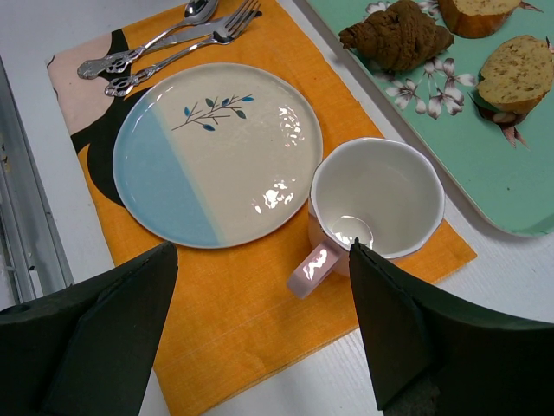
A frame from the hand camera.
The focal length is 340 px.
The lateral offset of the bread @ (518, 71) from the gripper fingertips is 9.8 in right.
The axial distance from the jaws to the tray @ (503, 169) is 6.5 in.
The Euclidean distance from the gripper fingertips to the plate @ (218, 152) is 8.5 in.
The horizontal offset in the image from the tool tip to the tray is 9.1 in right.
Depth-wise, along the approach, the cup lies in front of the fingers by 3.9 in.
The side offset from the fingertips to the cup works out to 3.3 in right.
